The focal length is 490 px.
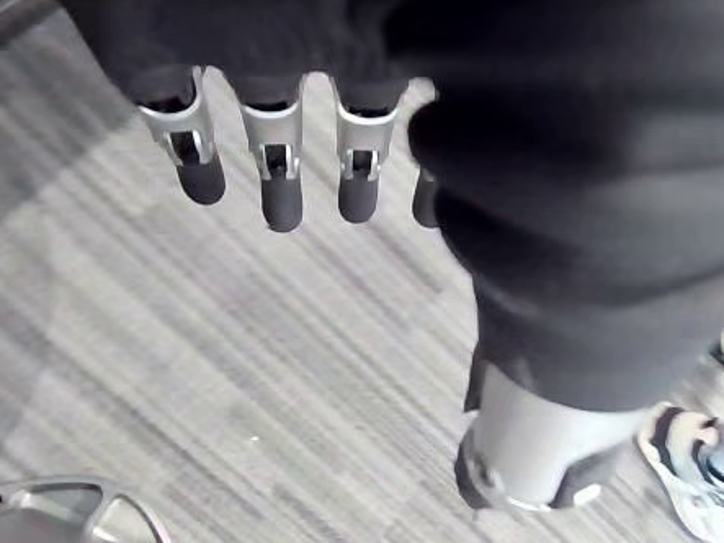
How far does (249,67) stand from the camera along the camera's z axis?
9.6 centimetres

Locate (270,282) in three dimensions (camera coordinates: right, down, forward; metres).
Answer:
(-0.115, 0.013, 0.612)

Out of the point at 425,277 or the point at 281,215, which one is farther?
the point at 425,277

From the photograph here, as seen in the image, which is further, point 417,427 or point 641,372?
point 417,427

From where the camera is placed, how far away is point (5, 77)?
0.558 meters

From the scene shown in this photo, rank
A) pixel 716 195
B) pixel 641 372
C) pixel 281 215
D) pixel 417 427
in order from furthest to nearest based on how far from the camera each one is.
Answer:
pixel 417 427, pixel 281 215, pixel 641 372, pixel 716 195

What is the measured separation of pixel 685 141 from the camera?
3.49 inches

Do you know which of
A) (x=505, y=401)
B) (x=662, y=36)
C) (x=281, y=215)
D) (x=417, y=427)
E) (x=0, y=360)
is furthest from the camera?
(x=417, y=427)

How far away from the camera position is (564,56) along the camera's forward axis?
0.084m

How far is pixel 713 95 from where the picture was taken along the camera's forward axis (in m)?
0.082

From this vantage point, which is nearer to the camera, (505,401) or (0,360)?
(505,401)

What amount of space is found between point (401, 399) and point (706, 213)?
571 mm

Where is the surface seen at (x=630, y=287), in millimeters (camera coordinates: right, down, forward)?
(62, 4, 117)

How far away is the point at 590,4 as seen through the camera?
0.078m

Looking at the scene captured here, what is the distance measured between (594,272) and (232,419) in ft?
1.758

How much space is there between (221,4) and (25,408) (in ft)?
1.977

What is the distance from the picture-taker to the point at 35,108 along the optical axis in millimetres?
567

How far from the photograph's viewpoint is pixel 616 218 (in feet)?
0.323

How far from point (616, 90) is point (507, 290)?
0.181 ft

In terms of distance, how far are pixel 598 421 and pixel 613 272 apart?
7.7 centimetres

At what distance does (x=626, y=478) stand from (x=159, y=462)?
65.5 cm

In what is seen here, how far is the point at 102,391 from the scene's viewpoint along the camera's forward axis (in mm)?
550

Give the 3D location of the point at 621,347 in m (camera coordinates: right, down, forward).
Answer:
(0.069, 0.020, 0.136)
